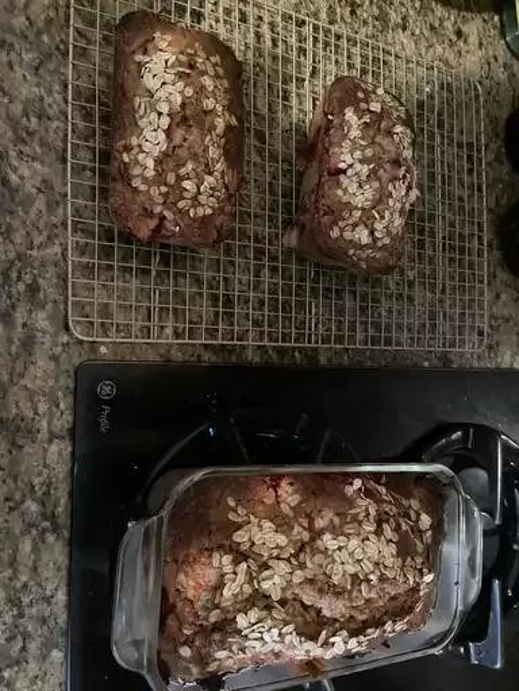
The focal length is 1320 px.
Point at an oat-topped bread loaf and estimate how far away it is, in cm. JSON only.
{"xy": [295, 568], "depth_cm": 96.1}
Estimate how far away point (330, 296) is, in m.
1.14
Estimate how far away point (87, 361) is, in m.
1.00
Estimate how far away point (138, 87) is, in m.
0.97
